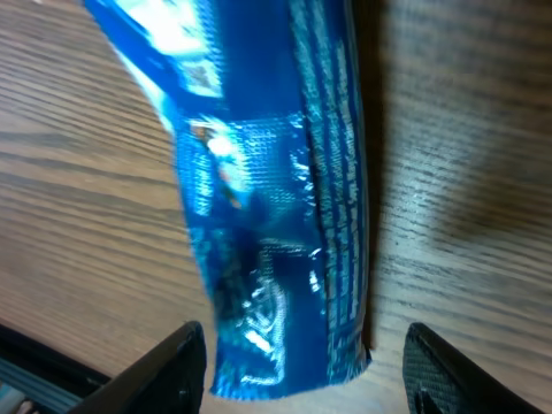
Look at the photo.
Which is at less depth: pixel <296, 27> or pixel <382, 317>? Answer: pixel <296, 27>
How far does the camera sit from pixel <282, 289>, in m? Answer: ~0.095 metres
Camera-to-pixel <351, 391> range, in m? Answer: ~0.164 metres
Depth estimate for pixel <292, 128>, please. Measure in m. Answer: ~0.075 metres
What's the camera depth reading for pixel <76, 223>, in m? Answer: ~0.177 metres
How far back from the lens is pixel <29, 148>, in m? Answer: ~0.160 metres
Find the real distance, not the image one, between pixel <351, 391> and pixel <76, 223>. Measure in m. Answer: ~0.146 metres
Next, the distance between pixel <382, 317> and pixel <29, 148>. Measure in m. Answer: ~0.155 metres
